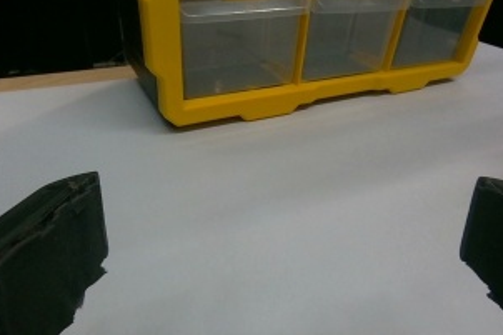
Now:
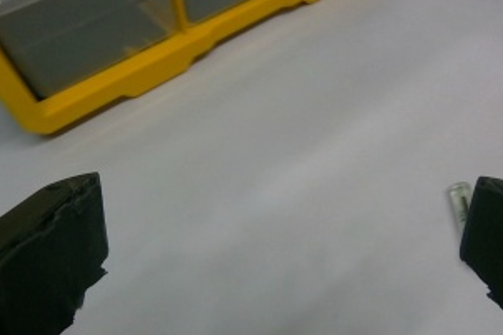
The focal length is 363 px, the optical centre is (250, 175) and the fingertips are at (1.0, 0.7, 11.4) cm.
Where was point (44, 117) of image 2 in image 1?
[182, 110]
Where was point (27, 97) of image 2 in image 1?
[180, 90]
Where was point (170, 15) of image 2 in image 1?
[289, 70]
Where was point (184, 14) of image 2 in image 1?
[300, 71]
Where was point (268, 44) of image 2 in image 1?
[358, 111]
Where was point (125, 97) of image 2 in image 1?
[240, 118]
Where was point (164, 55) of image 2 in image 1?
[279, 94]
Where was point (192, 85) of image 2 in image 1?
[291, 125]
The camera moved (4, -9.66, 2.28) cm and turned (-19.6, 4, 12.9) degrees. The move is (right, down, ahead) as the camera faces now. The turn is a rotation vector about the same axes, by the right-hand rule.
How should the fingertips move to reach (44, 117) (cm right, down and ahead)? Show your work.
Same point in image 1: (182, 110)
Lens distortion: small
With the camera's turn undone = (182, 110) rotated by (19.6, -4, -12.9) degrees = (115, -10)
Shift in y = -10 − 117 = -127 px
Pixels from centre = -10 − 175 = -185 px
Depth = (focal length × move down − pixels from centre × move ahead) ÷ shift = (363 × (-9.66) − (-185) × 2.28) ÷ (-127) = (-3506.58 − (-421.8)) ÷ (-127) = -3084.78 ÷ (-127) = 24.3 cm
Right of the camera = (x − centre x) × depth ÷ focal length = (44 − 250) × 24.3 ÷ 363 = -13.8 cm
Down from the camera = (y − centre y) × depth ÷ focal length = (117 − 175) × 24.3 ÷ 363 = -3.9 cm
Offset = (right, down, depth) − fingertips = (-13.8, -3.9, 24.3) − (1.0, 0.7, 11.4) = (-14.8, -4.6, 12.9) cm
Between the fingers? no
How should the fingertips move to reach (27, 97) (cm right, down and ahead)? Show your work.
Same point in image 1: (180, 90)
Lens distortion: small
With the camera's turn undone = (180, 90) rotated by (19.6, -4, -12.9) degrees = (105, -35)
Shift in y = -35 − 97 = -132 px
Pixels from centre = -35 − 175 = -210 px
Depth = (focal length × move down − pixels from centre × move ahead) ÷ shift = (363 × (-9.66) − (-210) × 2.28) ÷ (-132) = (-3506.58 − (-478.8)) ÷ (-132) = -3027.78 ÷ (-132) = 22.9 cm
Right of the camera = (x − centre x) × depth ÷ focal length = (27 − 250) × 22.9 ÷ 363 = -14.1 cm
Down from the camera = (y − centre y) × depth ÷ focal length = (97 − 175) × 22.9 ÷ 363 = -4.9 cm
Offset = (right, down, depth) − fingertips = (-14.1, -4.9, 22.9) − (1.0, 0.7, 11.4) = (-15.1, -5.6, 11.5) cm
Between the fingers? no
